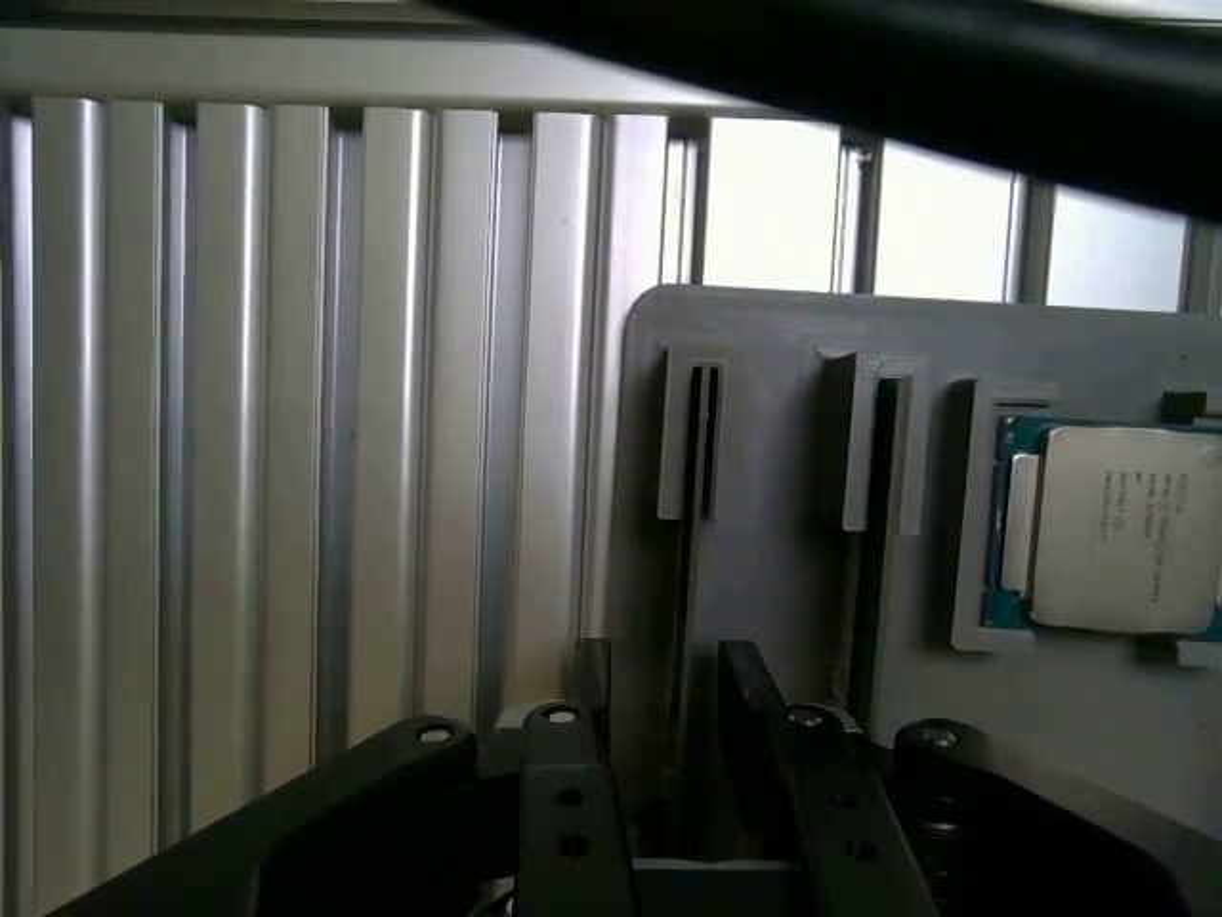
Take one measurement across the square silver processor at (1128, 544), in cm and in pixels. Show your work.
True span ≈ 4.2 cm
Endpoints: (1121, 630), (1139, 428)
Span in pixels = √((1139 - 1121)² + (630 - 428)²) = 203 px
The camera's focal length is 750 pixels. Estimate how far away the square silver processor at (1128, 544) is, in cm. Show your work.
Distance from the camera = focal length · true span / span in pixels = 750 · 4.2 / 203 = 15.5 cm
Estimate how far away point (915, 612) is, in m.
0.170
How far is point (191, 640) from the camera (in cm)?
18.1
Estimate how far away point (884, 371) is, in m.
0.151
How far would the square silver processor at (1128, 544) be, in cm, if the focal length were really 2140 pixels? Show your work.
Distance from the camera = focal length · true span / span in pixels = 2140 · 4.2 / 203 = 44.3 cm
